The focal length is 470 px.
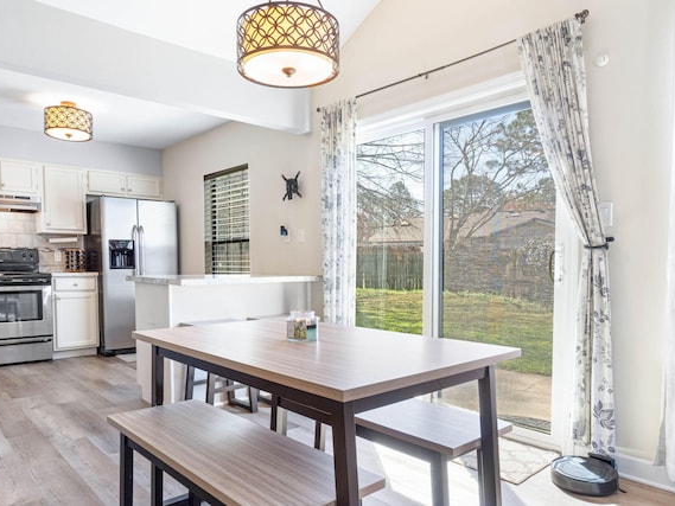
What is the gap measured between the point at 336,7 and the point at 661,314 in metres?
2.84

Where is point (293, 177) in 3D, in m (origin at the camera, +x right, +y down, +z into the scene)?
(-0.40, -0.70, 4.33)

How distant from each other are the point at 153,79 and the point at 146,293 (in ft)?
5.09

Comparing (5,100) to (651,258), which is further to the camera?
(5,100)

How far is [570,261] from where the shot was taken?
8.43ft

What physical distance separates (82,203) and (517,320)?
16.3 ft

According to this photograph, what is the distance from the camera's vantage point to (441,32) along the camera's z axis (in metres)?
3.10

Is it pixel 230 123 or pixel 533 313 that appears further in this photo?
pixel 230 123

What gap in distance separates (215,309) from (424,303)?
1556mm

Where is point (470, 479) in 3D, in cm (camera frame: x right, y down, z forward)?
(66, 113, 238)

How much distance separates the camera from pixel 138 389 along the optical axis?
12.8ft

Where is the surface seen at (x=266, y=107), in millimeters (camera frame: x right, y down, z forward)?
(-582, -1190, 3848)

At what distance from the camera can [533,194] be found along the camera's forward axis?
2806mm

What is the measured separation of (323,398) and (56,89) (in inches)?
161

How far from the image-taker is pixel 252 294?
3816 mm

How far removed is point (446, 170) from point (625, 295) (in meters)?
1.35

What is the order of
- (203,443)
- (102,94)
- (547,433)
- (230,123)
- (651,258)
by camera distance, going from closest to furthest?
(203,443) → (651,258) → (547,433) → (102,94) → (230,123)

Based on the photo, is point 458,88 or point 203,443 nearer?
point 203,443

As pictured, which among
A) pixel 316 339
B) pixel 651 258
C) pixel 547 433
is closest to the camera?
pixel 316 339

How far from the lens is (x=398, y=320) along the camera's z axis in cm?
354

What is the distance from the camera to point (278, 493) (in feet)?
4.17

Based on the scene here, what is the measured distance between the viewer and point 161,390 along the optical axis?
2.02 meters

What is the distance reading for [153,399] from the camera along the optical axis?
1991 millimetres
